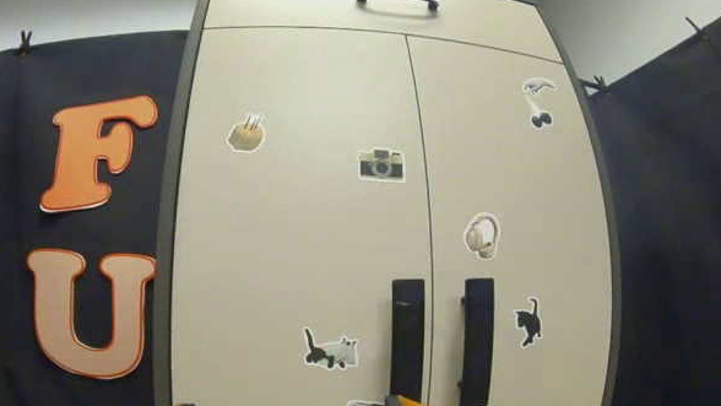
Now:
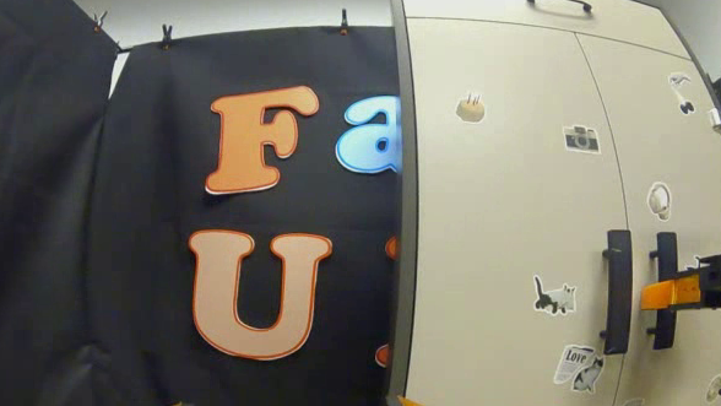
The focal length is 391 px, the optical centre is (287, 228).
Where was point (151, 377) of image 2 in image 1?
[14, 392]
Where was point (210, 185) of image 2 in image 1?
[45, 203]
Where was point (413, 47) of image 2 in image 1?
[200, 62]
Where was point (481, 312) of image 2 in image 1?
[240, 363]
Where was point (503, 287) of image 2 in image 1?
[265, 335]
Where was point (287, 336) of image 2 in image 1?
[122, 356]
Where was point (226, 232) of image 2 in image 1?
[59, 251]
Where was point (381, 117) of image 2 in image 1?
hidden
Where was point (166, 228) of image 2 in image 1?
[9, 246]
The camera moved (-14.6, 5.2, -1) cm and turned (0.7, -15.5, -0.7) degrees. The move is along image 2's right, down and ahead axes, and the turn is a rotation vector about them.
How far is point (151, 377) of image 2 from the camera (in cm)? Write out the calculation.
Match in image 1: (14, 392)
Lens distortion: too large to triangulate
Estimated depth ≈ 88.1 cm
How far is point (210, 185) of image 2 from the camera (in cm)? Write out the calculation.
Match in image 1: (45, 203)
Lens distortion: too large to triangulate
Estimated depth ≈ 93.6 cm
